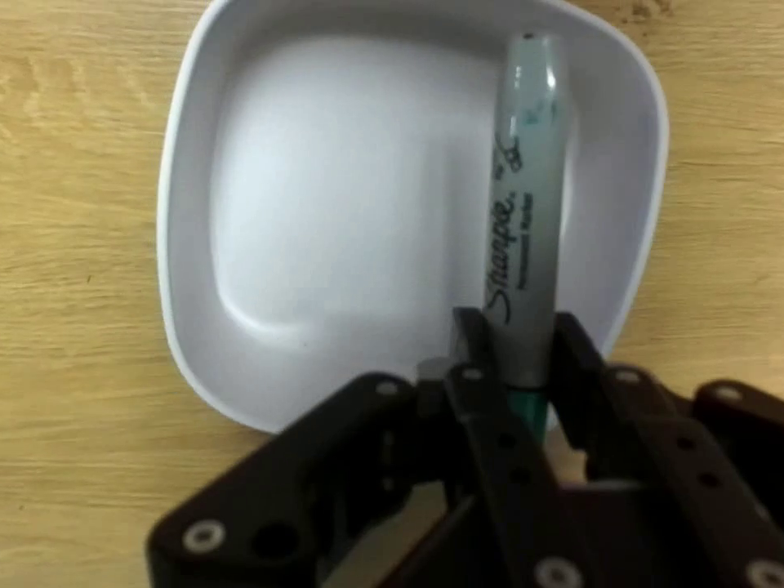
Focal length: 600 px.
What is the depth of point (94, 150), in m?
0.254
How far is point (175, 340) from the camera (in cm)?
22.3
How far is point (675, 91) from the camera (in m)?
0.276
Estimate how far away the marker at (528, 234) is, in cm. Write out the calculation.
Physical span ≈ 1.7 cm
Edge pixels: (488, 231), (559, 237)
Apparent span = sqrt((559 - 488)^2 + (237 - 231)^2) = 71 px
Depth = focal length * physical span / apparent span = 600 * 1.7 / 71 = 14.4 cm
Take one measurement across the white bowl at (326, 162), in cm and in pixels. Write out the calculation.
Physical span ≈ 17.7 cm
Edge pixels: (158, 215), (656, 215)
Apparent span = 656 - 158 = 498 px
